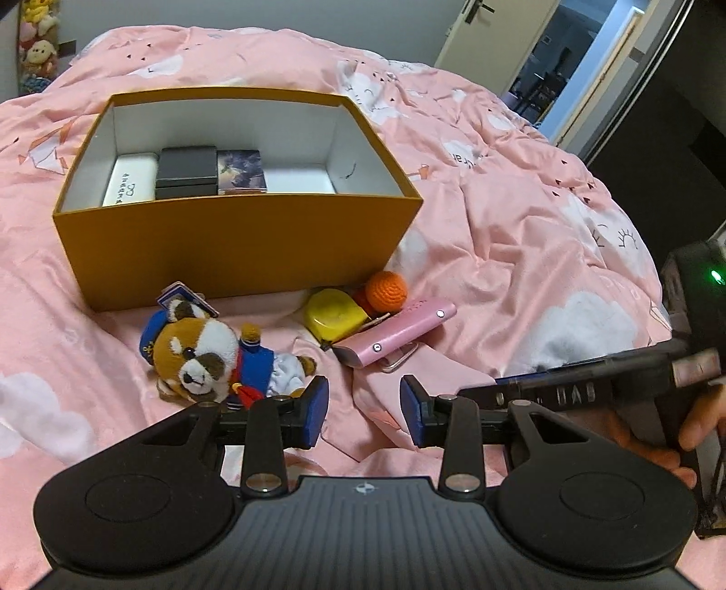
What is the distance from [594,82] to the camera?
85.38 inches

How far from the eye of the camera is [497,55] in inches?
69.22

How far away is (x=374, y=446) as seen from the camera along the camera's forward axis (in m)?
0.256

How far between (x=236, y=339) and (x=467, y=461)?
192mm

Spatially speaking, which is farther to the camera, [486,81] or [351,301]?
[486,81]

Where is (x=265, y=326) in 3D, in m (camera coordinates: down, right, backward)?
(0.020, -0.091, -0.300)

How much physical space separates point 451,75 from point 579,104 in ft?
8.221

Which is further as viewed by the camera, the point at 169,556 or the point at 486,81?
the point at 486,81

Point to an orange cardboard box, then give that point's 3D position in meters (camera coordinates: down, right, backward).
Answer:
(236, 245), at (-0.045, -0.098, -0.245)

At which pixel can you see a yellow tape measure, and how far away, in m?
[333, 315], 0.326 m

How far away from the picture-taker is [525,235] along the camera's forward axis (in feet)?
1.172

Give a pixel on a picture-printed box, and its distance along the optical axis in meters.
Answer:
(240, 172), 0.363 meters

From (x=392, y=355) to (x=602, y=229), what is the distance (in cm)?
39.7

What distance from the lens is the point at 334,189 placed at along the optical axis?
17.15 inches

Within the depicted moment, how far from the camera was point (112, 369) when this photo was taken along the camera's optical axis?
0.197m

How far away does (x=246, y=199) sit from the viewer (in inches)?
8.36

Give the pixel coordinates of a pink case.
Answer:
[399,333]

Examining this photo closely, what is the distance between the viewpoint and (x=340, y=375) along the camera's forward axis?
0.966ft

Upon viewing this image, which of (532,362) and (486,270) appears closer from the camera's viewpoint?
(532,362)

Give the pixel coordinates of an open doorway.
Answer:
(566,68)

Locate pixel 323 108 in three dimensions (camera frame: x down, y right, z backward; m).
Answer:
(-0.248, -0.052, -0.378)

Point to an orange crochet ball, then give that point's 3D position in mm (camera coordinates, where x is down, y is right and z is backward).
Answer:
(386, 290), at (-13, 21, -332)

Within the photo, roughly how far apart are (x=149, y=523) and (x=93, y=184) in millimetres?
326
